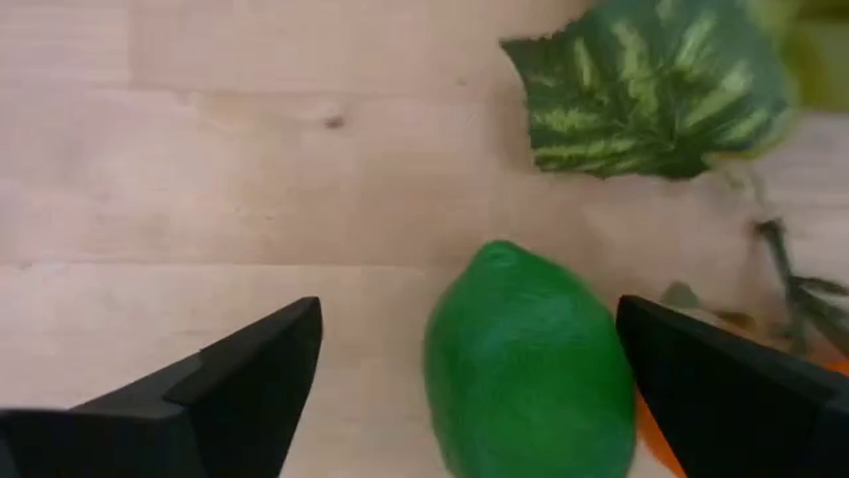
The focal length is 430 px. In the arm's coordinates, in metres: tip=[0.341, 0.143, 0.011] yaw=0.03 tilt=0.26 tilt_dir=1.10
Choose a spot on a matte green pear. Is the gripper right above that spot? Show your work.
Matte green pear: pixel (528, 372)
Where the gripper would land: (467, 317)
Error right in the picture ≈ 0.006 m
Error up in the picture ≈ -0.003 m
Picture right, in the arm's axes = (cos(yaw), sin(yaw)) = (cos(0.03), sin(0.03)) = (1.000, 0.030)
Picture up, in the arm's axes = (-sin(yaw), cos(yaw)) = (-0.030, 1.000)
Move = error right * picture right + error up * picture up = 0.006 * (1.000, 0.030) + (-0.003) * (-0.030, 1.000) = (0.006, -0.003) m
New position = tip + move = (0.341, 0.143) + (0.006, -0.003) = (0.347, 0.140) m
Distance to move = sqrt(0.006^2 + (-0.003)^2) = 0.007 m
Lined up (within 0.02 m)? 0.007 < 0.02, so yes
